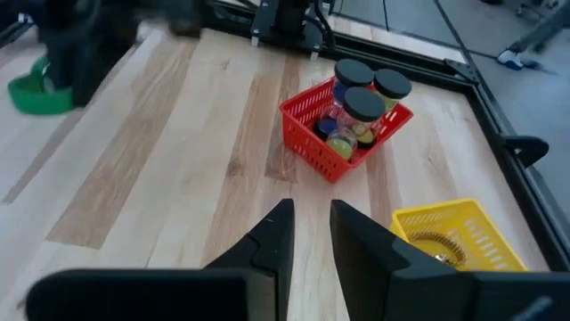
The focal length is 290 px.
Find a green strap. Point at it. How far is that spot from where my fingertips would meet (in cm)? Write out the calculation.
Where the fingertips would meet: at (313, 211), depth ≈ 10.9 cm
Green strap: at (34, 102), depth ≈ 22.5 cm
Ahead = object depth - fingertip depth = 22.5 - 10.9 = 11.6 cm
Right of the fingertips ≈ -20.7 cm
Down from the fingertips ≈ -6.6 cm
Total distance = sqrt(ahead^2 + right^2 + down^2) = sqrt(11.6^2 + (-20.7)^2 + (-6.6)^2) = 24.6 cm
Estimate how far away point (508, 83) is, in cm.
271.0
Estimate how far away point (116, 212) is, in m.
0.277
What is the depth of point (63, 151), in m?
0.305
